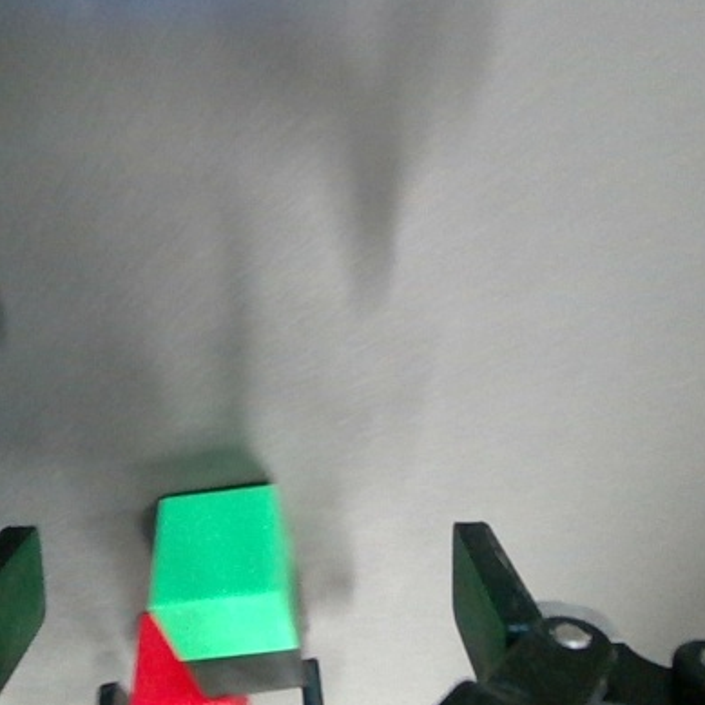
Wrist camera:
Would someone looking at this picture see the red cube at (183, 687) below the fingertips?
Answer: Yes.
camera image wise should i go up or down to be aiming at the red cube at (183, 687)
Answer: Go down to aim at the red cube at (183, 687).
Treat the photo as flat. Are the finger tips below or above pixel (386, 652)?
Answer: The finger tips appear above pixel (386, 652) in the photo.
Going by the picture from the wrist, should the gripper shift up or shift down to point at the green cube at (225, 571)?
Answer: Should be down.
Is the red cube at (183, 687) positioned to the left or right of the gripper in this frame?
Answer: Looks like left.
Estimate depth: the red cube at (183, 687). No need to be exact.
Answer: Approximately 23 centimetres.
